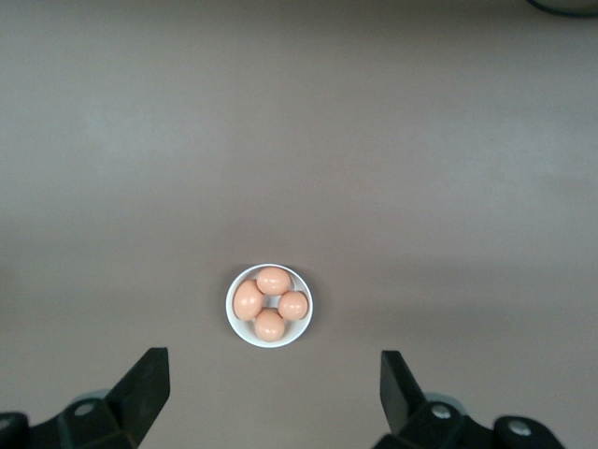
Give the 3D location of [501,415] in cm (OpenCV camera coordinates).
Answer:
(31.8, 30.1, 56.9)

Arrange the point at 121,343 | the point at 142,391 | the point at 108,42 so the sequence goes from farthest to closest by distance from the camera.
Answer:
the point at 121,343 > the point at 108,42 > the point at 142,391

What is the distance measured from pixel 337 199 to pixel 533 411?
46.0cm

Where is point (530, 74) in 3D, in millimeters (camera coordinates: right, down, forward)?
(328, -217, 513)

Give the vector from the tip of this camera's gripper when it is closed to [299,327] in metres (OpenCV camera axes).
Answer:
(0.008, 0.084, 0.347)

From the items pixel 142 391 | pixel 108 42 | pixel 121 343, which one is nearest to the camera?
pixel 142 391

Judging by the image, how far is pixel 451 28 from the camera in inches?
19.85

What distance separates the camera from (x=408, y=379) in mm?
123

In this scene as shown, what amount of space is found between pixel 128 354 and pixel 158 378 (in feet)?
1.59

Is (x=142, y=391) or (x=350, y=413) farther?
(x=350, y=413)

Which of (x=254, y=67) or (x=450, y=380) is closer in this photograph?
(x=254, y=67)

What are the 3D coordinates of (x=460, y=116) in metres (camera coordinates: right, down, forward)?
(0.229, -0.158, 0.518)

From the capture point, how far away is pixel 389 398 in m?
0.13

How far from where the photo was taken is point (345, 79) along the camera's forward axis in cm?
51.1

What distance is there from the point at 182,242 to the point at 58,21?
349mm

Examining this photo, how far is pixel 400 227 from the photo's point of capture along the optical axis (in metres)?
0.54

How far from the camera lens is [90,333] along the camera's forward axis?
548mm

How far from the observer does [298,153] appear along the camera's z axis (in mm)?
522

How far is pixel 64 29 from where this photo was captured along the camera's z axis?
0.50 metres

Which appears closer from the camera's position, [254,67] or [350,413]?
[254,67]

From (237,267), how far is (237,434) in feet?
0.88

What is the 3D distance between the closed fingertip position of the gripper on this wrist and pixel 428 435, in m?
0.08

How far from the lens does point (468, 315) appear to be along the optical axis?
1.810ft

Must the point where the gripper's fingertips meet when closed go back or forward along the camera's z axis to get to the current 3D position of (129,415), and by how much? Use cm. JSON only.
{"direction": "back", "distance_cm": 4.9}

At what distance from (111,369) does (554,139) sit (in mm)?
751

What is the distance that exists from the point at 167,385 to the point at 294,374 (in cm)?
44.5

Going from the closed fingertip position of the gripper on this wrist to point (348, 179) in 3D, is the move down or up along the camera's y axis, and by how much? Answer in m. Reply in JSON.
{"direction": "up", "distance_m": 0.128}
